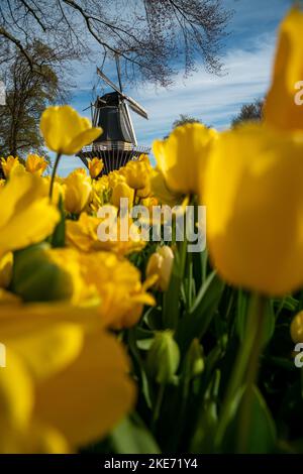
width of the tulip petal at (88,392) in scene: 0.04 metres.
the yellow tulip at (91,240) observed depth: 0.73 metres.
the tulip petal at (88,392) depth (from camera): 0.41 metres.
the flower stem at (251,379)-the green leaf at (200,312) closer to camera: The flower stem.
